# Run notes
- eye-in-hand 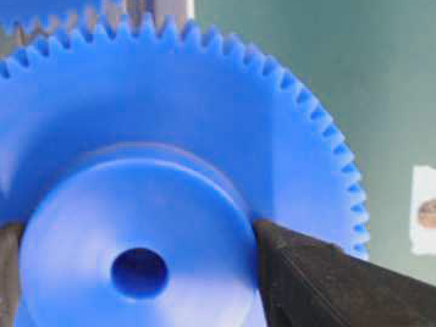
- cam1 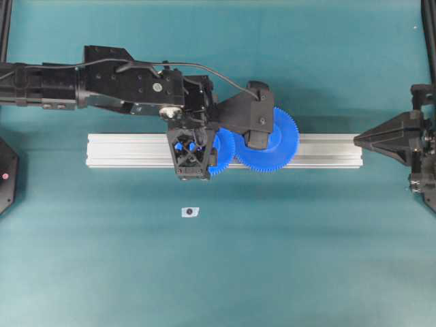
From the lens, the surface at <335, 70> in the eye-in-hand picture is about 0.257m away.
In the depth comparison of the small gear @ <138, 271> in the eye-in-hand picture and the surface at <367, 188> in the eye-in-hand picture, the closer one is the small gear @ <138, 271> in the eye-in-hand picture.
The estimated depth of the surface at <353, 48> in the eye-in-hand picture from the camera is 0.255m.
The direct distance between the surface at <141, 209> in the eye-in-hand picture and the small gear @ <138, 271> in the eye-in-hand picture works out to 0.019m.
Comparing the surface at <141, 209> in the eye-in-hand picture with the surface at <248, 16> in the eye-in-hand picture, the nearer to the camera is the surface at <141, 209> in the eye-in-hand picture.
